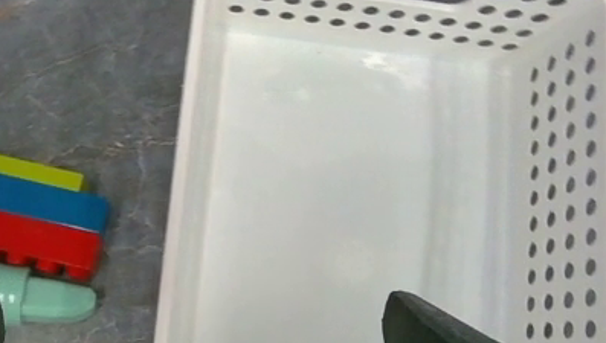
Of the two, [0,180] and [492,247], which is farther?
[492,247]

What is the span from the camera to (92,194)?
0.359 metres

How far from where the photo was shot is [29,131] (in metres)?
0.360

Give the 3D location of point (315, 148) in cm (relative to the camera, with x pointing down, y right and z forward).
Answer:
(-1.3, 0.5, 39.3)

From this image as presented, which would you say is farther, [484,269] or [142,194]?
[484,269]

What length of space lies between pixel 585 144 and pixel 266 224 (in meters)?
0.167

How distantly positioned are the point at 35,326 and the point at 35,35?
17.0 cm

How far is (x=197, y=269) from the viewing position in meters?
0.359

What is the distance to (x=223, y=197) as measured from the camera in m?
0.373

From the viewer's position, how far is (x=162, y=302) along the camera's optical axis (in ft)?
0.889

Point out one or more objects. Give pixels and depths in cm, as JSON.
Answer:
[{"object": "white basket", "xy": [585, 241], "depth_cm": 34.1}]

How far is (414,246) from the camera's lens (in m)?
0.391

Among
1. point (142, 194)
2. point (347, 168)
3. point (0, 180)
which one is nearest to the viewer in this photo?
point (0, 180)

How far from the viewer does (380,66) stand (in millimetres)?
415

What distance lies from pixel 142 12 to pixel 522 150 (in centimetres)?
23.7

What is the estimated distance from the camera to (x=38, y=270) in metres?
0.325

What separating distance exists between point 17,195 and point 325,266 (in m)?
0.172

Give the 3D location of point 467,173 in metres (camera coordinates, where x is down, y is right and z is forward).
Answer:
(0.002, 0.095, 0.409)
